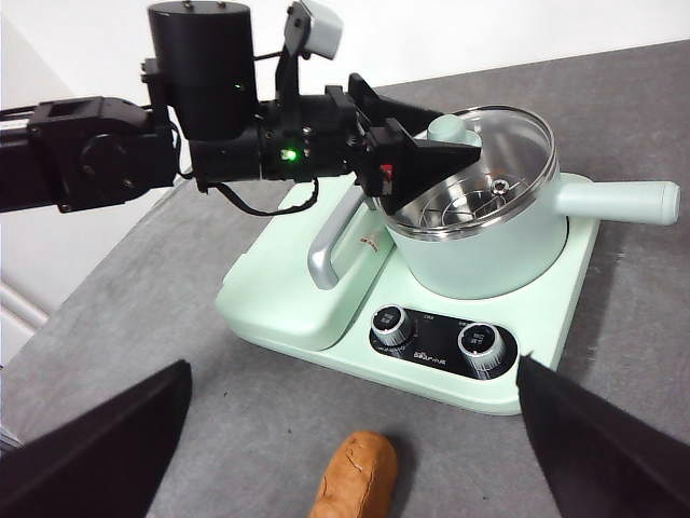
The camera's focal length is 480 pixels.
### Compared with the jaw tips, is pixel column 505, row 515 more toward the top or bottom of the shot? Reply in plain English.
Pixel column 505, row 515 is closer to the bottom edge than the jaw tips.

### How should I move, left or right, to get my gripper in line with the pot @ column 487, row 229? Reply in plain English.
To line up with the pot @ column 487, row 229, the gripper must shift right.

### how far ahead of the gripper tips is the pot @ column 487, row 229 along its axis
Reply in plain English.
Depth-wise, along the approach, the pot @ column 487, row 229 lies in front of the fingers by 24.7 centimetres.

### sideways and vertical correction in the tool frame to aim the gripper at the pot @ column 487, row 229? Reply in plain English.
The sideways and vertical offset from the gripper's axis to the pot @ column 487, row 229 is 10.1 centimetres to the right and 4.1 centimetres down.

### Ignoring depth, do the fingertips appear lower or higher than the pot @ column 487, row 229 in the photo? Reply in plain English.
The fingertips are lower in the photo.

